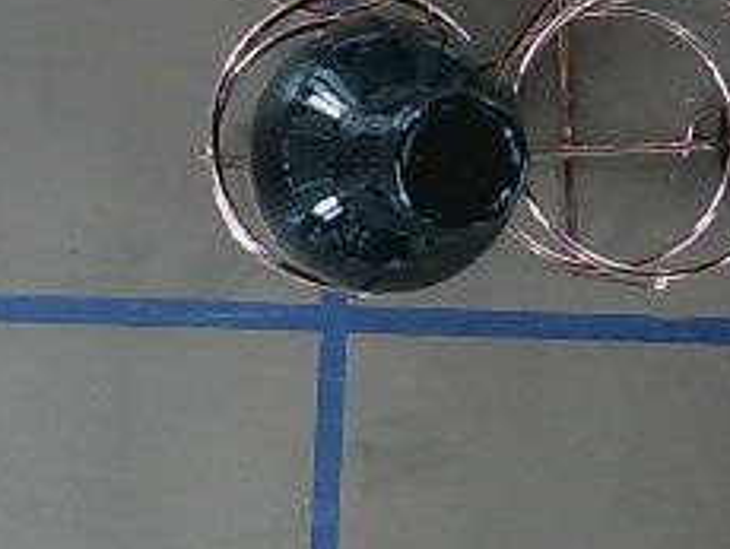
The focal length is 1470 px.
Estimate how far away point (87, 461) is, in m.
0.532
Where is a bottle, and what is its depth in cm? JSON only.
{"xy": [388, 147], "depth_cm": 28.6}
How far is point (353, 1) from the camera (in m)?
0.524
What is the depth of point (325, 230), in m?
0.361
